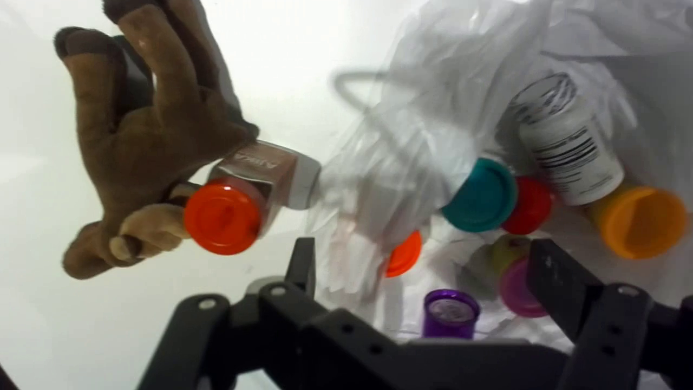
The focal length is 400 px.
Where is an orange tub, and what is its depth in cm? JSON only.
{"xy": [644, 222], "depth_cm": 26.9}
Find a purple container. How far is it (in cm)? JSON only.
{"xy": [450, 314], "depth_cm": 32.8}
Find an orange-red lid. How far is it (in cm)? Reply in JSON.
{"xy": [405, 254], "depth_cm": 28.1}
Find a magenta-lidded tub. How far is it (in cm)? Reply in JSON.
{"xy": [517, 292], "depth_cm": 29.3}
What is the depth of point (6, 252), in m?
0.371
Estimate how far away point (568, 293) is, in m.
0.131
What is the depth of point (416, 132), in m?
0.238
